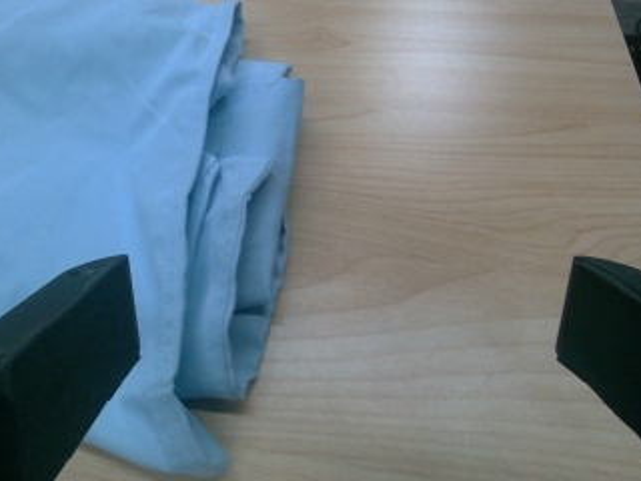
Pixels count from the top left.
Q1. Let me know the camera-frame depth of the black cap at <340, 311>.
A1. not in frame

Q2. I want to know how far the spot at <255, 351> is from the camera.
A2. approximately 0.174m

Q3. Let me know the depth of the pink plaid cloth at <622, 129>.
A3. no pink plaid cloth in this image

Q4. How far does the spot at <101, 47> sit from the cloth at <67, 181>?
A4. approximately 0.081m

